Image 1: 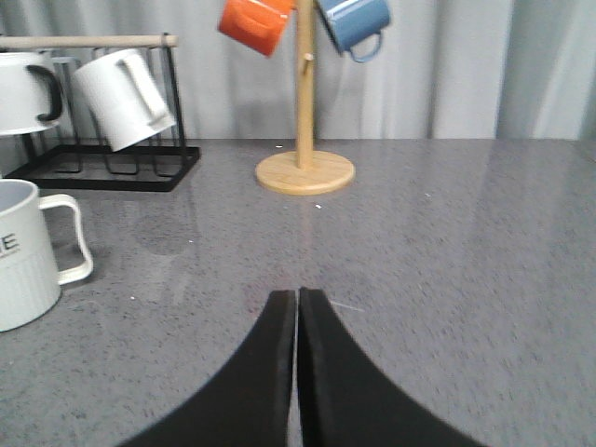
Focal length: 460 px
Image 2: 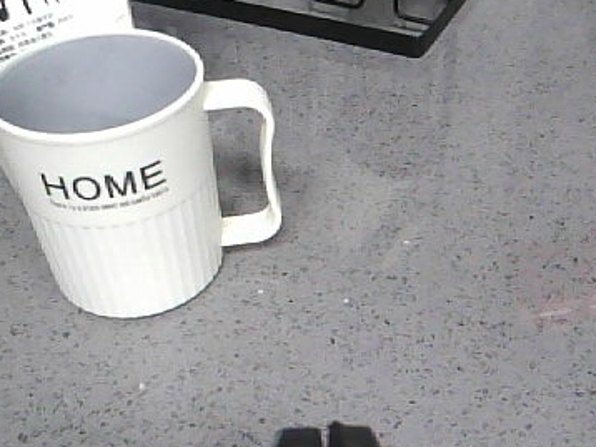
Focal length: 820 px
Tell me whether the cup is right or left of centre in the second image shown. left
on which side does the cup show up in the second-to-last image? left
